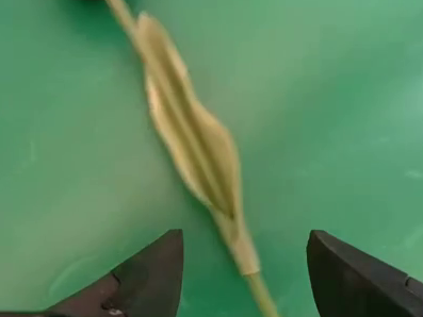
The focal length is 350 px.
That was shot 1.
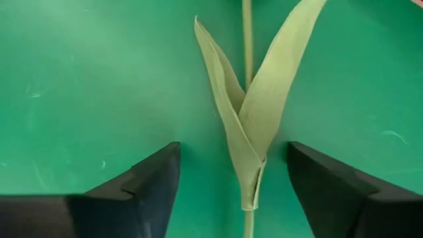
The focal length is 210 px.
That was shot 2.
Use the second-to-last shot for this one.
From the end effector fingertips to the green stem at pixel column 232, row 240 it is 31 millimeters.
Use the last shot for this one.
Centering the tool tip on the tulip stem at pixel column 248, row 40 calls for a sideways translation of 8 millimeters to the right.
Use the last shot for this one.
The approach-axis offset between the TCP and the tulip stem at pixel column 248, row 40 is 16 millimeters.
